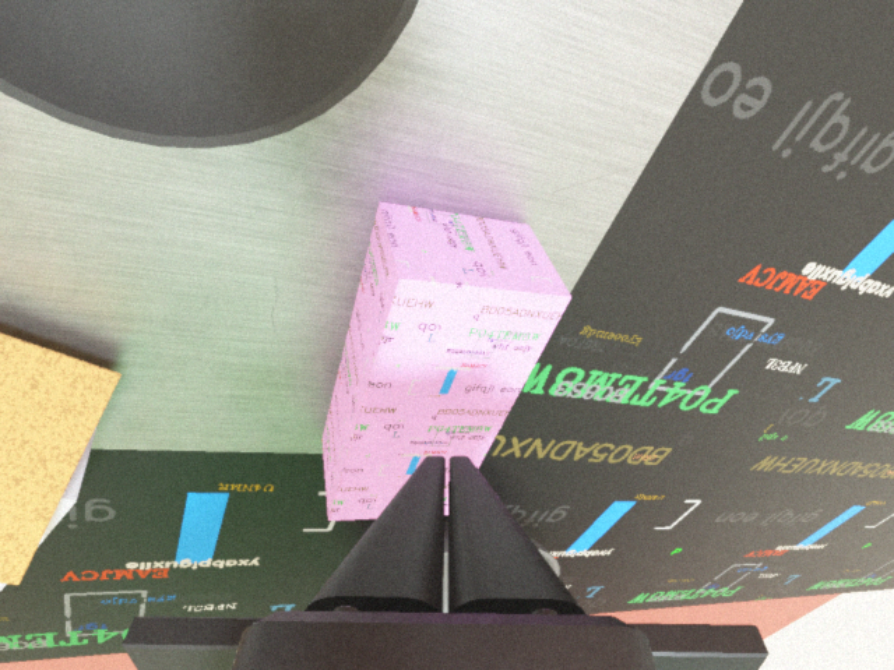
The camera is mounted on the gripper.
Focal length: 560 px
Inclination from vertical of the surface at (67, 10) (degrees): 48
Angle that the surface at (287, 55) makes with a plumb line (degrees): 37
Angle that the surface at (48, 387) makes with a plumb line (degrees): 44
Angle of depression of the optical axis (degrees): 45
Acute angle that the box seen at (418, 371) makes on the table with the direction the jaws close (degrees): 73
